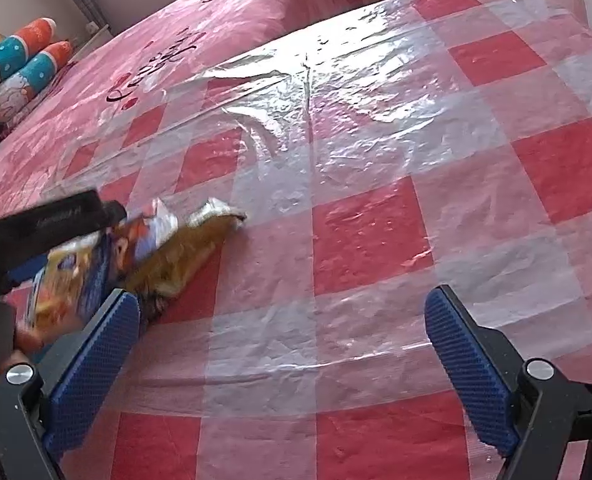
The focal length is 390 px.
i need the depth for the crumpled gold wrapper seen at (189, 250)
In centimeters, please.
Around 21.9 cm.
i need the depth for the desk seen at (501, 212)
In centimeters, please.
Around 16.0 cm.
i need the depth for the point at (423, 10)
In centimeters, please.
Around 29.1 cm.
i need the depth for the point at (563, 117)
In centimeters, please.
Around 16.7 cm.
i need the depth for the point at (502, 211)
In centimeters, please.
Around 16.0 cm.
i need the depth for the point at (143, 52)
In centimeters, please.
Around 102.3 cm.
